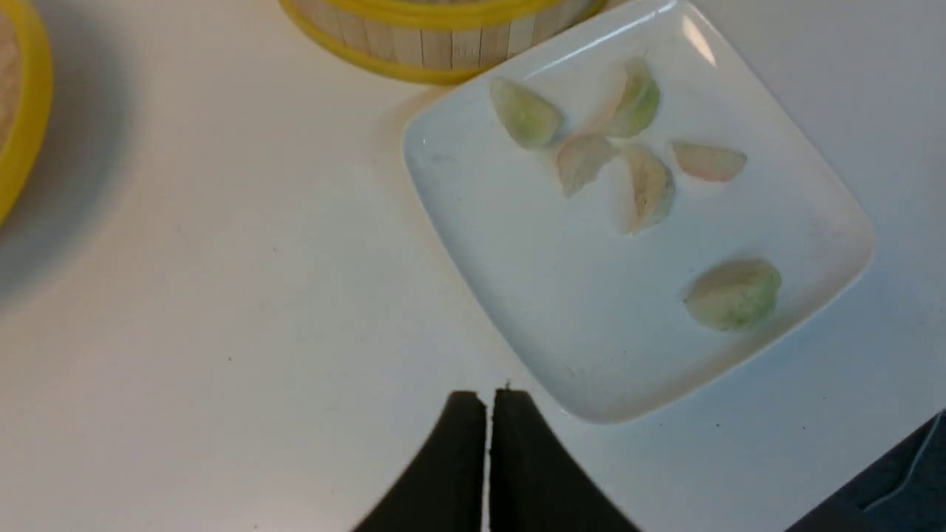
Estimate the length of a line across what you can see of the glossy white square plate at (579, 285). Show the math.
Real span: about 23.7 cm
Edge pixels: (533, 49), (741, 361)
Span in the image = sqrt((741 - 533)^2 + (361 - 49)^2) = 375 px
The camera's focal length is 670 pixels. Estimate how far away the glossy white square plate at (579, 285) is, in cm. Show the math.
Depth = focal length * real span / span in the image = 670 * 23.7 / 375 = 42.3 cm
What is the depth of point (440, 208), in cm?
41.6
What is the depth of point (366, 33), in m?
0.410
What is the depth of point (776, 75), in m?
0.469
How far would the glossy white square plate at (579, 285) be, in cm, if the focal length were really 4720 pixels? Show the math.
Depth = focal length * real span / span in the image = 4720 * 23.7 / 375 = 298.3 cm
